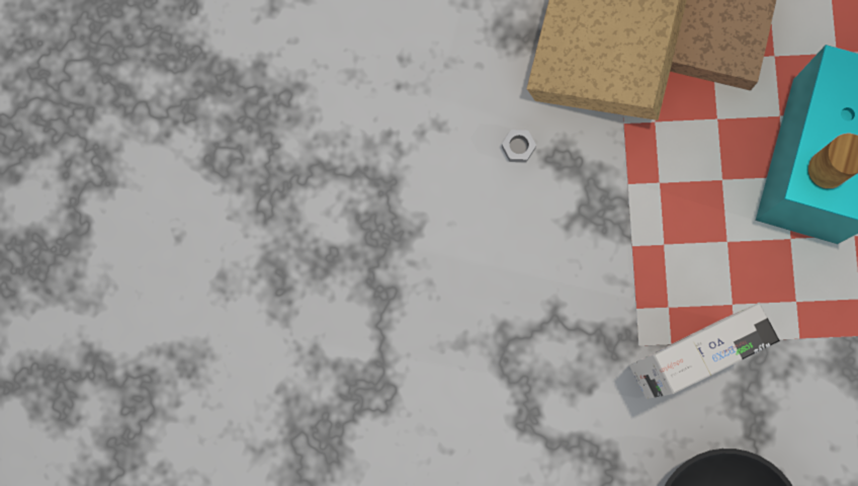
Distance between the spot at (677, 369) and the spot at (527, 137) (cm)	19.6
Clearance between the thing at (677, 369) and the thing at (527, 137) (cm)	14.6
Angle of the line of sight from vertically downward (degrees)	9
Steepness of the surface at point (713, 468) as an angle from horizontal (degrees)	46
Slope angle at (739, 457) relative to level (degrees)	68
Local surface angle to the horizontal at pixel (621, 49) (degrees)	17
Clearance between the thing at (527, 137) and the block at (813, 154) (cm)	14.9
